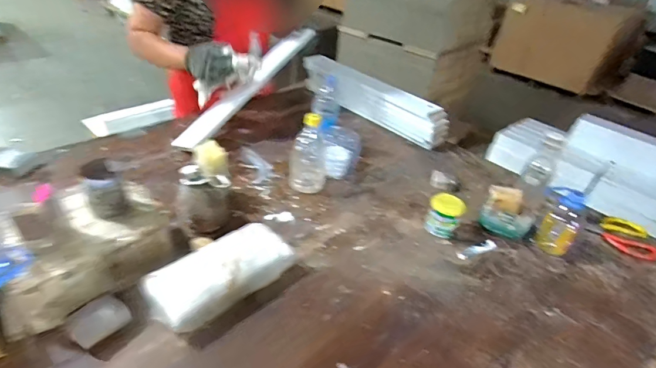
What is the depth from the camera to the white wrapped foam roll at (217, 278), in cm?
65.2
